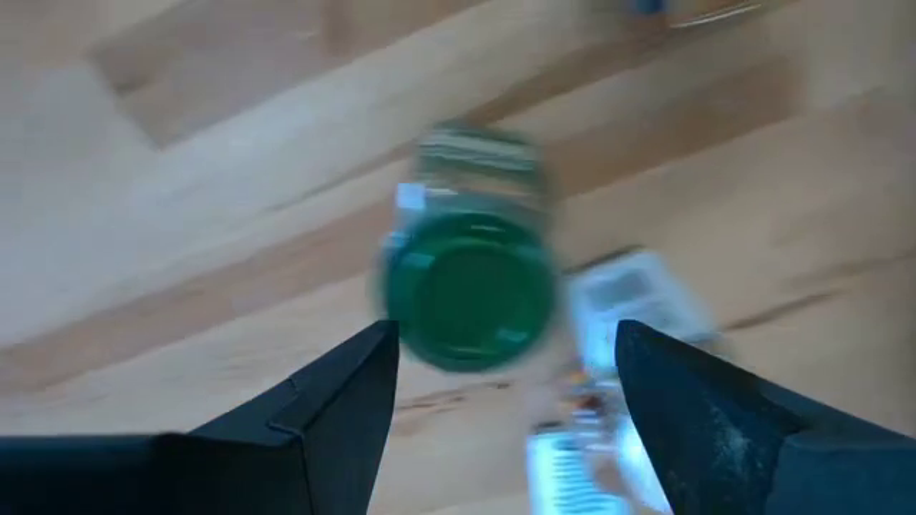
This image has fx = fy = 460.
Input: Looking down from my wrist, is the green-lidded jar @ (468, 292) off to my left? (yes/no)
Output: Yes.
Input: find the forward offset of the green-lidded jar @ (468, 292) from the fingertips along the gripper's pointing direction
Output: To be level with the green-lidded jar @ (468, 292), the gripper must still advance 6 mm.
